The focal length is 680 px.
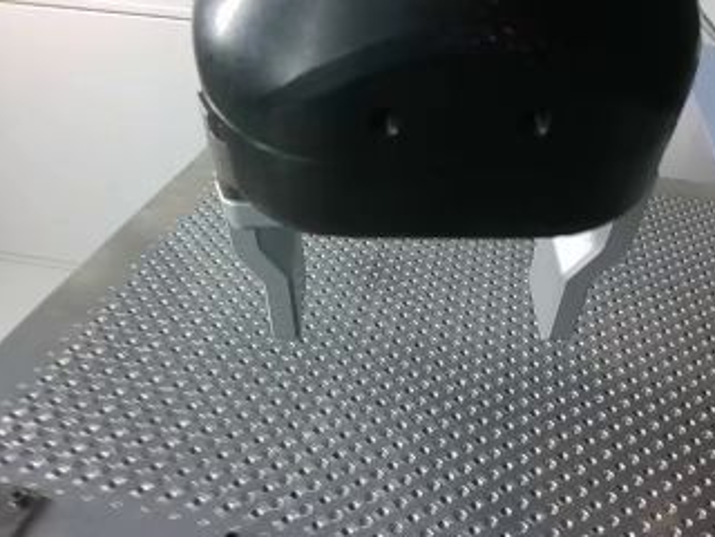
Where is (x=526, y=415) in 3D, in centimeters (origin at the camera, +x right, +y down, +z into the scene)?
(13.2, 11.4, 52.5)

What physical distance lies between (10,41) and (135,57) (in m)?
0.300

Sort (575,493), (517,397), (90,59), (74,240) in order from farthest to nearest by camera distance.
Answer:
1. (74,240)
2. (90,59)
3. (517,397)
4. (575,493)

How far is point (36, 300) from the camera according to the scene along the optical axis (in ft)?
5.957

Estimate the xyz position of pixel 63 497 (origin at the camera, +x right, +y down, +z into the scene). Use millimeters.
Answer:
(-192, 150, 444)

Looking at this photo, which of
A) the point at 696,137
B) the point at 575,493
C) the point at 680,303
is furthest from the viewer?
the point at 696,137

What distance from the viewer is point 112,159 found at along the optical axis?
1.685 m

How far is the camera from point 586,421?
0.524 metres

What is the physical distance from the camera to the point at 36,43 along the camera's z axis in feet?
5.135

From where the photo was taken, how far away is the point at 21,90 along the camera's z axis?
163.4 cm

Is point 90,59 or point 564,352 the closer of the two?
point 564,352

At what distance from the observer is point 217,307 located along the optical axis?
62.7cm

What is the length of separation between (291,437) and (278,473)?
0.109 feet

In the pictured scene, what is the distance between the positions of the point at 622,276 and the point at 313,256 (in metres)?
0.322

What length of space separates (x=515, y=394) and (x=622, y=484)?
106 mm

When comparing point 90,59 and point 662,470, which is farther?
point 90,59

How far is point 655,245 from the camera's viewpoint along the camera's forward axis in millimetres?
762

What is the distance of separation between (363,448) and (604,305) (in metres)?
0.305

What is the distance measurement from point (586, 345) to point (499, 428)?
143 mm

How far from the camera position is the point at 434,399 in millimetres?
535

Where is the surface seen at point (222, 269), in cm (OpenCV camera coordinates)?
(-13.5, 0.1, 68.0)

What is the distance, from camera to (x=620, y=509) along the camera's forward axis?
1.489ft
